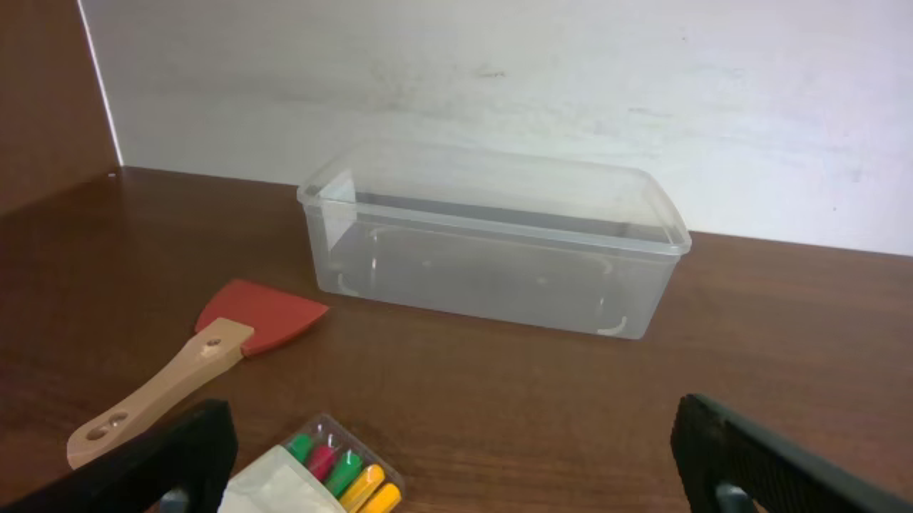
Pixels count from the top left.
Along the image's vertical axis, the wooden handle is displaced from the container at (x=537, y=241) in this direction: down.
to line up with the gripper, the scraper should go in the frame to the right.
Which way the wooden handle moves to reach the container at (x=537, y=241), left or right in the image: right.
